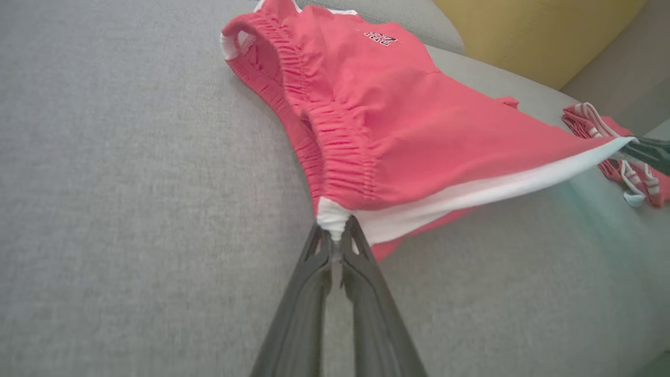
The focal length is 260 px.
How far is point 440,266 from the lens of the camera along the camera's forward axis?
0.164m

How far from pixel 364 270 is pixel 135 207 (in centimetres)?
11.9

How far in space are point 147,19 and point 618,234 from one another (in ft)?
1.676

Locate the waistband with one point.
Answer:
[340, 146]

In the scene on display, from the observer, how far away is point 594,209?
0.260 metres

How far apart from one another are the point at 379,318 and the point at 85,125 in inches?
7.31

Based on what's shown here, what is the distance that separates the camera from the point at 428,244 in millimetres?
169

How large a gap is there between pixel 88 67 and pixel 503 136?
0.954ft

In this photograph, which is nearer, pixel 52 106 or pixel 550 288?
pixel 52 106

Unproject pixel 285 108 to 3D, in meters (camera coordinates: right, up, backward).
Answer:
(-0.034, 0.051, -0.179)

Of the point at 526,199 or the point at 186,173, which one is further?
the point at 526,199

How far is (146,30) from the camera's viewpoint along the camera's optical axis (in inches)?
8.29

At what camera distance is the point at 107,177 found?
12.9 cm

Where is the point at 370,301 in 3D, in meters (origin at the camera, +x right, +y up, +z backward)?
(0.009, -0.031, -0.065)

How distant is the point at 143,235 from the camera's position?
4.72 inches

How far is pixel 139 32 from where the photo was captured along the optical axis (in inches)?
8.12

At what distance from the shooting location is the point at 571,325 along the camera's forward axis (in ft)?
0.603

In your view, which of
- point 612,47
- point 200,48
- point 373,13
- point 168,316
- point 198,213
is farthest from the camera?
point 612,47
